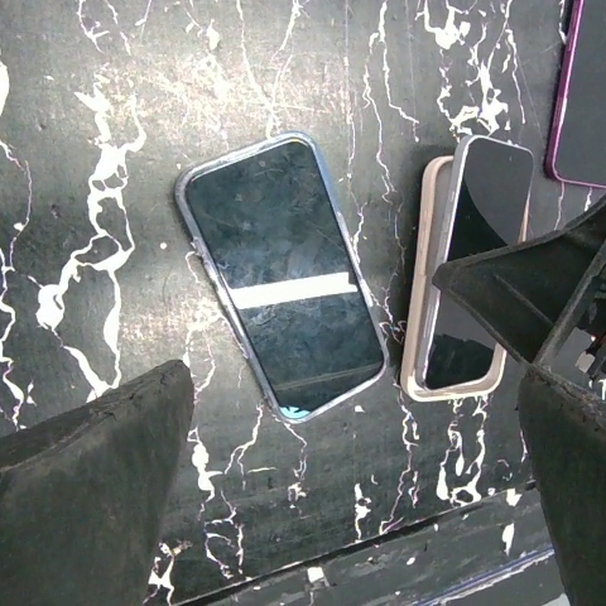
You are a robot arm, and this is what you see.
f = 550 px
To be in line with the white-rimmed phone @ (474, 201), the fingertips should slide 68 millimeters to the right.
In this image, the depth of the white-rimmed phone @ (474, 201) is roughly 322 millimeters.
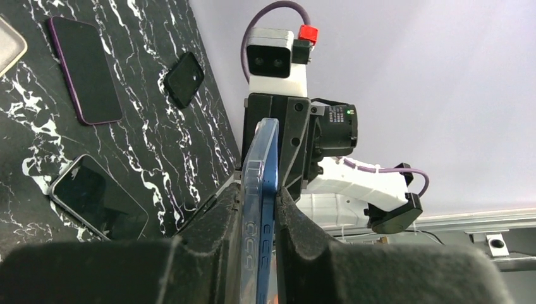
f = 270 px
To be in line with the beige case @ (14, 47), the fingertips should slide 280 millimeters to the left.
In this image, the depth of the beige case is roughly 306 millimeters.
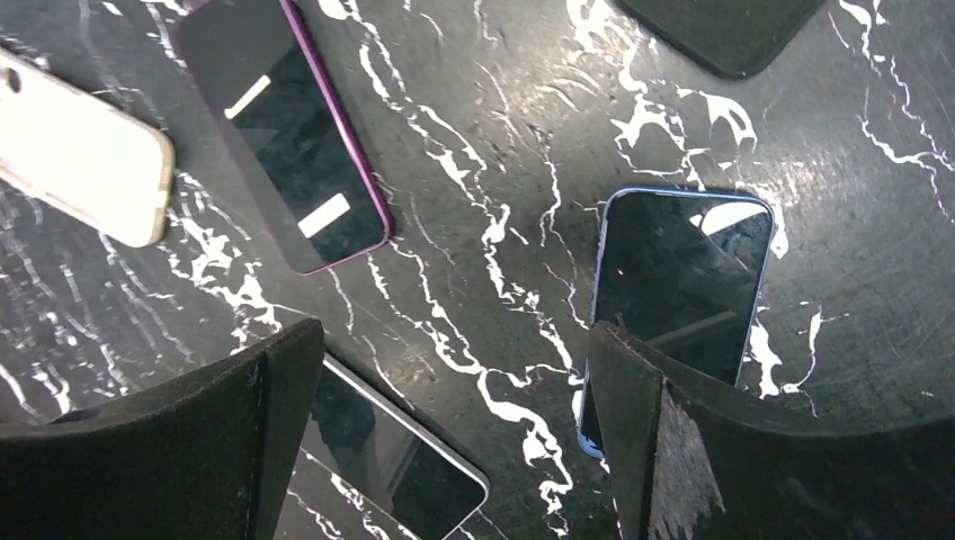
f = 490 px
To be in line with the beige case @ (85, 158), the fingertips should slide 231 millimeters to the left.
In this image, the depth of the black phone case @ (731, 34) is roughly 192 millimeters.
